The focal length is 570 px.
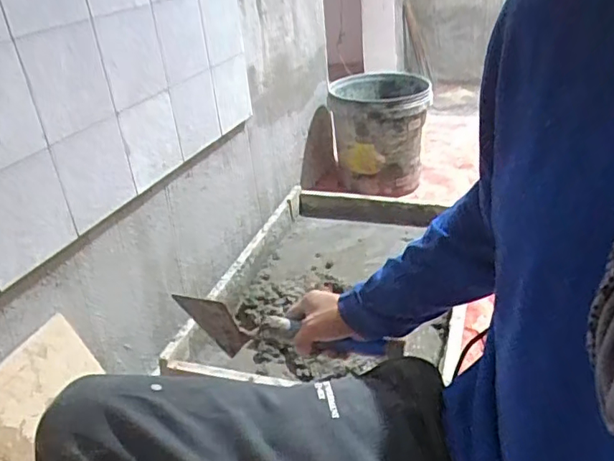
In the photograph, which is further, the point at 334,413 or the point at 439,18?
the point at 439,18

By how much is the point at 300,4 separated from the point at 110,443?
1103 millimetres

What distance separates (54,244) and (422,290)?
56.2 cm

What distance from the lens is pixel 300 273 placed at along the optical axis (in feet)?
4.461

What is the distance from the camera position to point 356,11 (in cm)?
189.4

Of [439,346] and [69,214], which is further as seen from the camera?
[439,346]

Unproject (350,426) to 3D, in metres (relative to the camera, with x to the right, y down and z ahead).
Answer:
(0.037, 0.169, 0.486)

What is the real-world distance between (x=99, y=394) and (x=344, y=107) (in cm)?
114.7

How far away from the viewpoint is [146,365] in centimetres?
109.8

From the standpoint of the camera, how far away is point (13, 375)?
78.6cm

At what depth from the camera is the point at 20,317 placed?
2.672ft

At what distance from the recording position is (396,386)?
1.773ft

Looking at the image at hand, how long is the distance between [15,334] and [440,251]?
62.6cm

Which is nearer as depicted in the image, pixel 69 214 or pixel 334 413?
pixel 334 413

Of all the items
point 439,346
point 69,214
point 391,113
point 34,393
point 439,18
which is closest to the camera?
point 34,393

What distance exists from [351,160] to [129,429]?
1243mm

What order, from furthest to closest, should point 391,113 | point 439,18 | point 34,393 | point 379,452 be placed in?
point 439,18
point 391,113
point 34,393
point 379,452

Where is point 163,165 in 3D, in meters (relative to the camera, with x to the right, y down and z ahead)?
(-0.266, -0.121, 1.053)

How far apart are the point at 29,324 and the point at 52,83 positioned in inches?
13.87

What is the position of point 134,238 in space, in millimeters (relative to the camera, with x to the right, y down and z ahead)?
(-311, 15, 1020)

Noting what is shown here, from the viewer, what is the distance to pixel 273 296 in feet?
3.987

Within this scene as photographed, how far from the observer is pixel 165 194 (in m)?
1.093

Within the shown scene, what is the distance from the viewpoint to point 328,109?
162.7 cm
